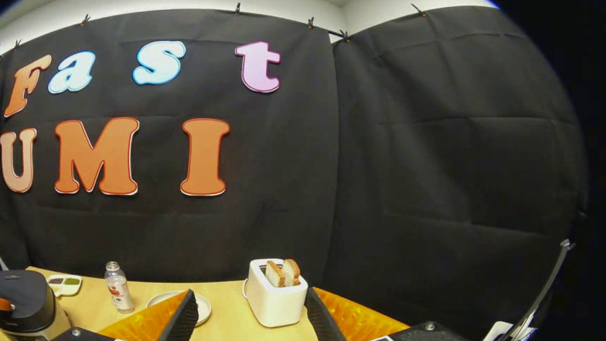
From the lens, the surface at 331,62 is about 99.7 centimetres away.
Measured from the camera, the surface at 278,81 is 86.7 centimetres away.
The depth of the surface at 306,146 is 92.4 centimetres.
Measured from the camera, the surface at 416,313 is 56.3 centimetres away.
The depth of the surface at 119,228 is 58.7 centimetres.
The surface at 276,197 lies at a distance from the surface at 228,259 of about 33.6 centimetres.
